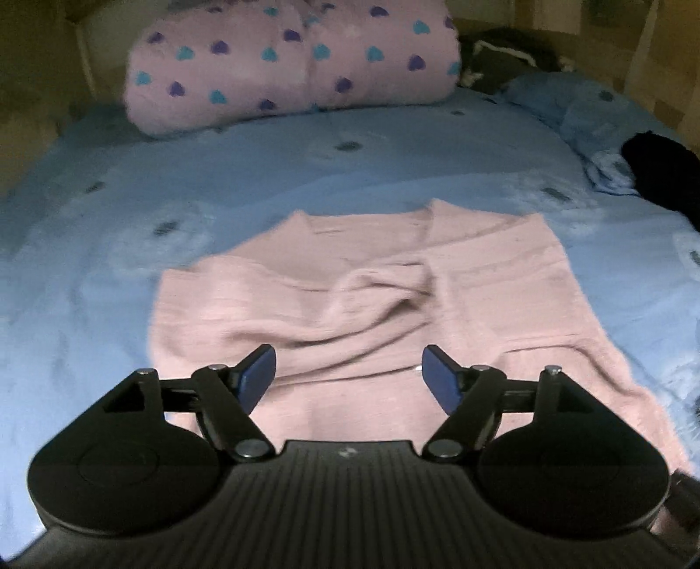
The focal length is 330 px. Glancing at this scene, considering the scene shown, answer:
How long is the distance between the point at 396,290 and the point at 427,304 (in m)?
0.031

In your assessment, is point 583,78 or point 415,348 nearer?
point 415,348

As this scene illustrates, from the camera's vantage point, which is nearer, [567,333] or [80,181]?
[567,333]

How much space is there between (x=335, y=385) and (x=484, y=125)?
700mm

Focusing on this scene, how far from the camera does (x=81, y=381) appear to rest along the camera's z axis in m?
0.243

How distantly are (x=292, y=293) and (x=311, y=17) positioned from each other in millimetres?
717

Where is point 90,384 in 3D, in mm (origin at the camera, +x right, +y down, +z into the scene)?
(-263, 110, 242)

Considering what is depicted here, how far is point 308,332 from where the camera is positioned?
9.13 inches

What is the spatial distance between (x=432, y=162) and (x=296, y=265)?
0.327 meters

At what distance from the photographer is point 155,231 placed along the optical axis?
417 mm

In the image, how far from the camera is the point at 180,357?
0.731 ft

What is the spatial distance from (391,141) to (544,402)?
24.27 inches

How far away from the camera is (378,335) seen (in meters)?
0.254

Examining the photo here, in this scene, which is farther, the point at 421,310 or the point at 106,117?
the point at 106,117

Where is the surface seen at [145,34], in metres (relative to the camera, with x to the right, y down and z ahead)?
(-0.524, -0.620, 0.539)

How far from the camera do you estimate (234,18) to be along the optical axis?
1.897 ft

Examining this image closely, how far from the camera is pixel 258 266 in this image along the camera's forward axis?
28.5 cm

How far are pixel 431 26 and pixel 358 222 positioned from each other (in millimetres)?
606

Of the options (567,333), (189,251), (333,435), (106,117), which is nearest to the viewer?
(333,435)

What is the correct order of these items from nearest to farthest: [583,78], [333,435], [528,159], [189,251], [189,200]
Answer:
[333,435] → [189,251] → [189,200] → [528,159] → [583,78]

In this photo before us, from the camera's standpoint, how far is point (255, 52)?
1.975ft

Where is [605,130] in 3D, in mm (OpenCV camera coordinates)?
(589, -335, 525)

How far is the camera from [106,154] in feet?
2.432
